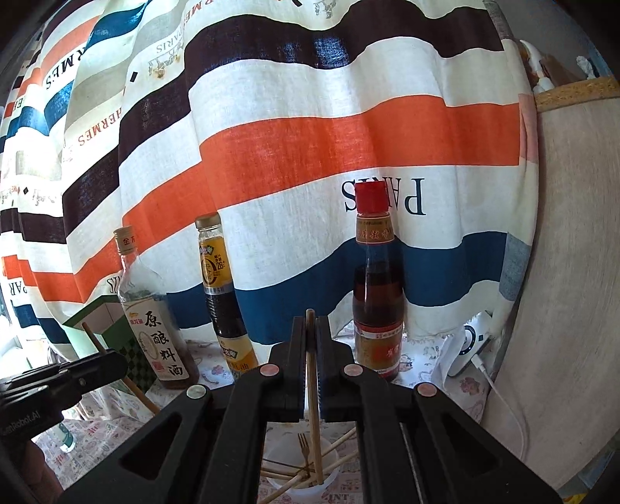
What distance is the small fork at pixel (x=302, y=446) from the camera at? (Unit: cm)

Roughly 25.3 cm from the viewpoint.

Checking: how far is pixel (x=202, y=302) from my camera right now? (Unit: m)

0.307 m, roughly.

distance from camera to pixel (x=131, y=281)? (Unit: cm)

It's about 24.6 cm away.

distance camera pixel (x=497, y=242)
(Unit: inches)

Looks like 8.0 in.

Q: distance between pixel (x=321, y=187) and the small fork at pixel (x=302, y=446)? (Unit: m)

Just about 0.326 m.

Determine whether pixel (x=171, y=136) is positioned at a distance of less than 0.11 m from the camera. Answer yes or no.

no

